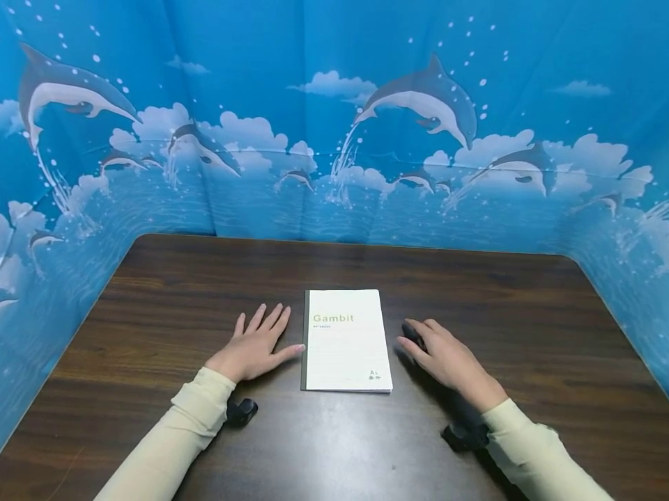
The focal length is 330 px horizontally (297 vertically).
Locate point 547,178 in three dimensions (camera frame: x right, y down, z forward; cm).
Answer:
(37.7, -14.3, 62.1)

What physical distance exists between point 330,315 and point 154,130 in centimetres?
50.0

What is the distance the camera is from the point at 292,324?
1.982 ft

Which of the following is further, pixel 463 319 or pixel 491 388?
pixel 463 319

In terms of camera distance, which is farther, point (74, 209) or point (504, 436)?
point (74, 209)

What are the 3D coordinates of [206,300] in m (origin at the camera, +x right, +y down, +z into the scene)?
(-0.251, 0.108, 0.624)

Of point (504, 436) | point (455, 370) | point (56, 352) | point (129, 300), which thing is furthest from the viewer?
point (129, 300)

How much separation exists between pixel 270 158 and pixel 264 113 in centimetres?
9.3

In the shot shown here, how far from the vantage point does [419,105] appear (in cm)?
51.5

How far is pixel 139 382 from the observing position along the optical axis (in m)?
0.513

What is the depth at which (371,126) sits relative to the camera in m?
0.557

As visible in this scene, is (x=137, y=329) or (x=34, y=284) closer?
(x=34, y=284)

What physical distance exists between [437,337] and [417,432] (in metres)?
0.153

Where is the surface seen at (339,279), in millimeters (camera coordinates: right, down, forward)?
(8, 66, 679)

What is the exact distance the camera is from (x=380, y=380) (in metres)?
0.529

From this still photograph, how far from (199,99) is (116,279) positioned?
17.48 inches

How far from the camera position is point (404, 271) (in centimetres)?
71.2

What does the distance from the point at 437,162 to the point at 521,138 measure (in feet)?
0.429

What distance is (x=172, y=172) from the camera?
653 millimetres

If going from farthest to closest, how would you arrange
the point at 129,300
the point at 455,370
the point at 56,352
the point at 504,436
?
1. the point at 129,300
2. the point at 56,352
3. the point at 455,370
4. the point at 504,436

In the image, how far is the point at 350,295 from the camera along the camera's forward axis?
64.4 cm

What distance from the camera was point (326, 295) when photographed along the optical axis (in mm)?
644

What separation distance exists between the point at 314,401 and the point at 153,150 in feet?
1.919
